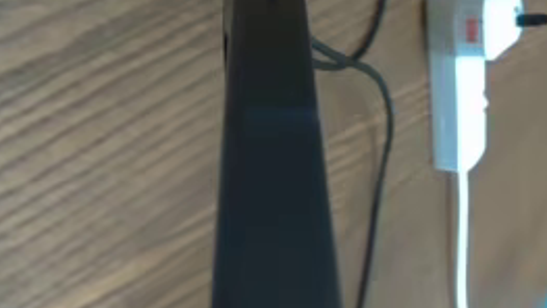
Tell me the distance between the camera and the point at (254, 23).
10.8 centimetres
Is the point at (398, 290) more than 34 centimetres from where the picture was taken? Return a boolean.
true
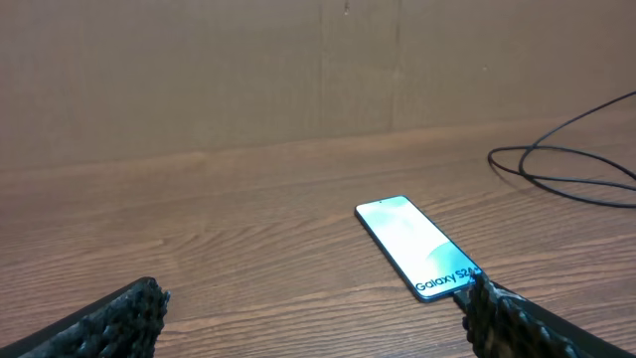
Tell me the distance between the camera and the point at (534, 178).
48.5 centimetres
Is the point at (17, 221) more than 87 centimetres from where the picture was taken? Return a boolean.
false
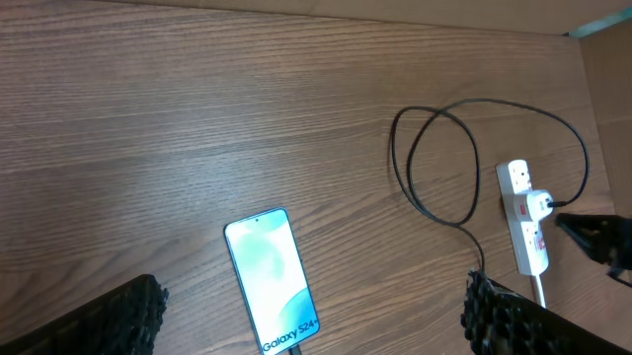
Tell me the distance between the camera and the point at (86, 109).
31.3 centimetres
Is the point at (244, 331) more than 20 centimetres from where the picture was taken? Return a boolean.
true
